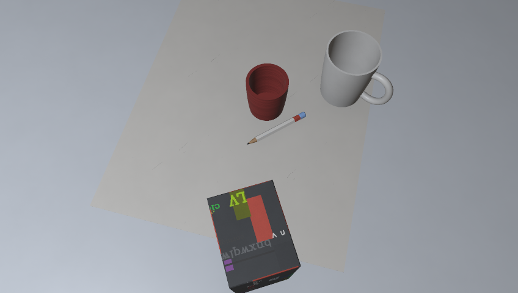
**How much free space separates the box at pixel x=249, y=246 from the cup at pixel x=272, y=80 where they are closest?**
around 13.5 centimetres

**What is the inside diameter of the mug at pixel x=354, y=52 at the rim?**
around 6.6 centimetres

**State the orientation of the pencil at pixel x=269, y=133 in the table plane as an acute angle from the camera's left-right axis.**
around 30 deg

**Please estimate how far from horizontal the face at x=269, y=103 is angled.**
around 90 deg

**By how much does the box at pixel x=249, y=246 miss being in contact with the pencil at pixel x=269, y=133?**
around 10.3 centimetres

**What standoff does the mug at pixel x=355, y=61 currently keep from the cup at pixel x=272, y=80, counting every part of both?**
around 5.1 centimetres

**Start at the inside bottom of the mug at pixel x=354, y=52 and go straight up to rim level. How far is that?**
around 8.6 centimetres

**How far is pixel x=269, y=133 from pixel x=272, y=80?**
around 7.5 centimetres

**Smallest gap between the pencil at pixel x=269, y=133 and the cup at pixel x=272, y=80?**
around 1.2 centimetres

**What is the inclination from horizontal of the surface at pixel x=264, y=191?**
around 0 deg

